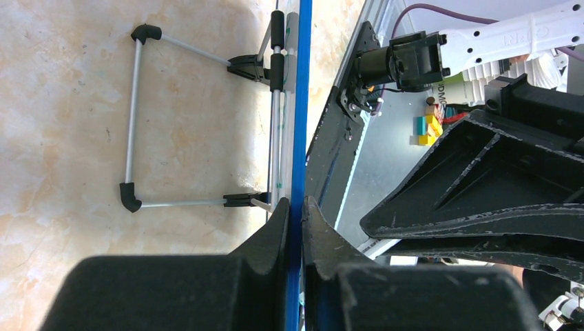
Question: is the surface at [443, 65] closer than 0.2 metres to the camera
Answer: no

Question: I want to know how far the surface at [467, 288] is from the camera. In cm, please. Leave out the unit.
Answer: 3.2

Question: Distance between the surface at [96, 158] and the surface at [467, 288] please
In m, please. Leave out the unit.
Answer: 0.264

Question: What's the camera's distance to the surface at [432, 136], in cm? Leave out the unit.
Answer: 85.9

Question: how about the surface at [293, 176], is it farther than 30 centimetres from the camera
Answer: no

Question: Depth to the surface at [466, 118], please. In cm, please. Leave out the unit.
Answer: 15.4

